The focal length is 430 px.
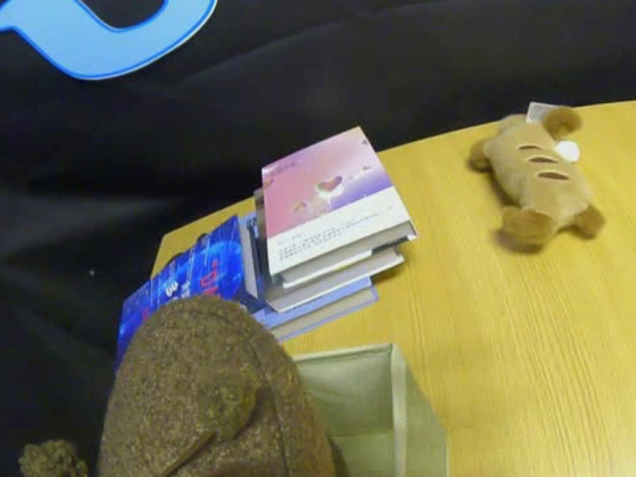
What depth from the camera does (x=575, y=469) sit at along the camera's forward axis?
0.860 feet

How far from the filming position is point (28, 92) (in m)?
0.601

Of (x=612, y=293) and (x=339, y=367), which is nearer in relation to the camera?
(x=339, y=367)

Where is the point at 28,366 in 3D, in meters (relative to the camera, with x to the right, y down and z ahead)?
(-0.614, 0.264, 0.733)

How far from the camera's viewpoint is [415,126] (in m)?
0.741

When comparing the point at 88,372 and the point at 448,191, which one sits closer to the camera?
the point at 448,191

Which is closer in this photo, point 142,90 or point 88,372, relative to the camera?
point 142,90

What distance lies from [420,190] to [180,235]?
18.98 inches

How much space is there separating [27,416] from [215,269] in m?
0.566

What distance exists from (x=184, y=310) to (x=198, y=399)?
4.9 cm

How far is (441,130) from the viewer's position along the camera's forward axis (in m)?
0.747

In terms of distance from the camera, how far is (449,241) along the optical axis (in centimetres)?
52.1

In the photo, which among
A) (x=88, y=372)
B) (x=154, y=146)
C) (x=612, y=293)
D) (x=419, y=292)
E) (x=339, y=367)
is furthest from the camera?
(x=88, y=372)

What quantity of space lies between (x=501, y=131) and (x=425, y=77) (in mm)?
205

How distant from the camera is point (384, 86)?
2.246 ft

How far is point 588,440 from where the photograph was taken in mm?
275

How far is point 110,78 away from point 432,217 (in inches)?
22.25

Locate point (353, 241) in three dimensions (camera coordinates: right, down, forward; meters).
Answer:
(0.035, 0.003, 0.437)

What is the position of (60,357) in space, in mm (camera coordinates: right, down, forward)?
(-573, 263, 807)

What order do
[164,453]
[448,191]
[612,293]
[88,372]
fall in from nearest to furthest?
[164,453] < [612,293] < [448,191] < [88,372]

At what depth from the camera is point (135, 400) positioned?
0.128 m

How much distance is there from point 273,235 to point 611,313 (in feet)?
1.230

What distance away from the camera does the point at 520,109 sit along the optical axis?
70.6cm
